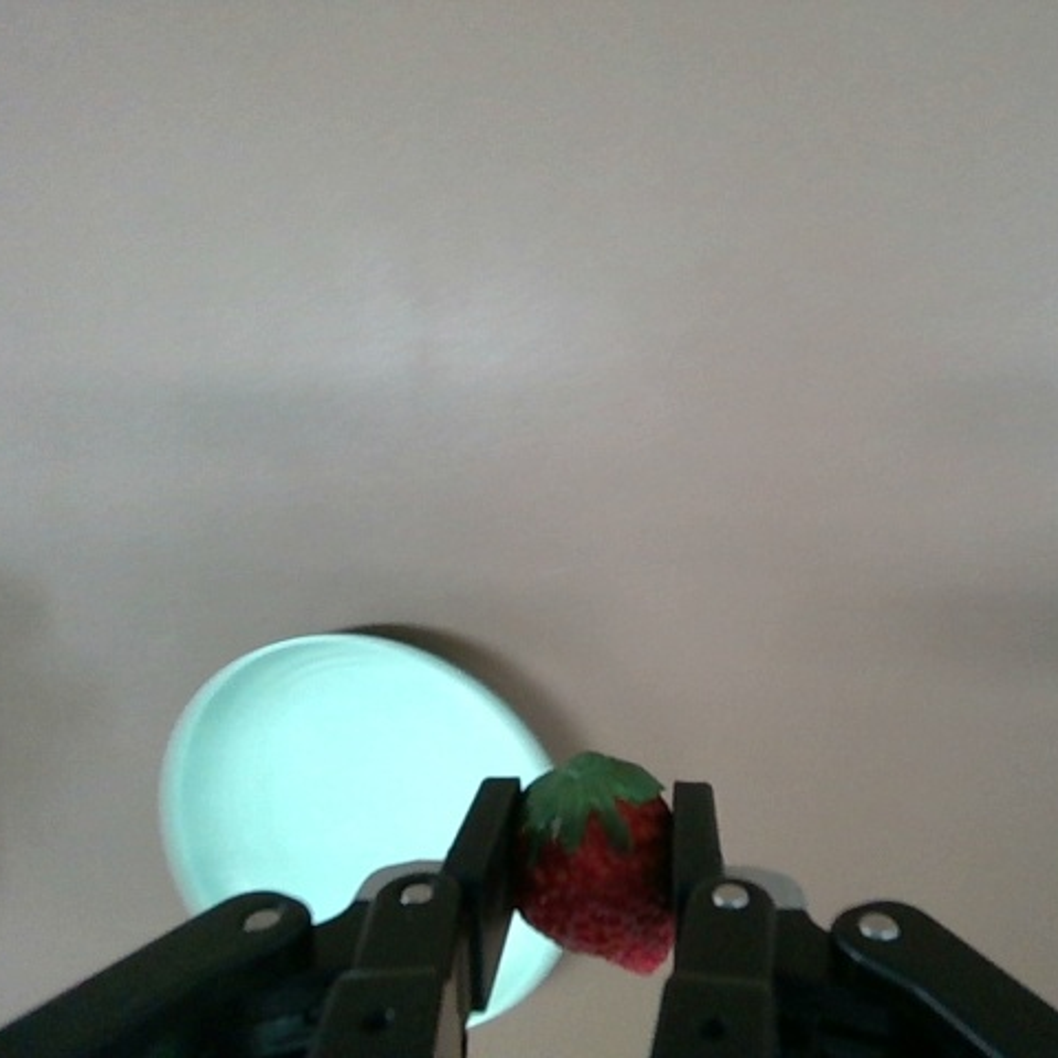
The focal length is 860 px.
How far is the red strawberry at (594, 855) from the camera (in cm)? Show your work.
True size ~ 3.3 cm
Edge pixels: (594, 752), (594, 955)
Size in pixels = 955 - 752 = 203 px
Depth = focal length * true size / size in pixels = 860 * 3.3 / 203 = 14.0 cm
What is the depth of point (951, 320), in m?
0.319
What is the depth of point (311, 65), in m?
0.346
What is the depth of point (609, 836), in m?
0.138
